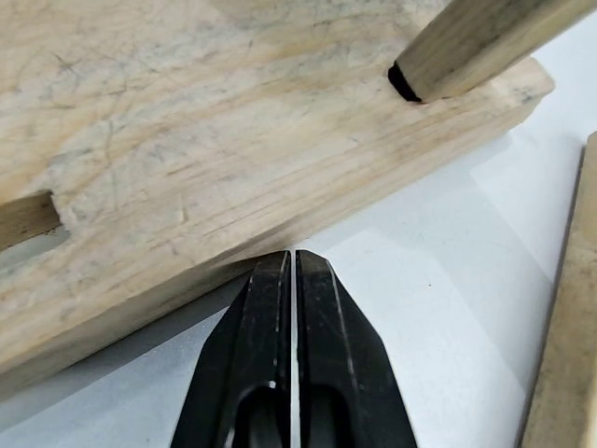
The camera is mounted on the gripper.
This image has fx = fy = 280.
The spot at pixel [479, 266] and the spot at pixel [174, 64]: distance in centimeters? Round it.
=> 14
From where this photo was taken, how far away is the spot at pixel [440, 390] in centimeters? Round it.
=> 10
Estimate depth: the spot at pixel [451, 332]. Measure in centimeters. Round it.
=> 11
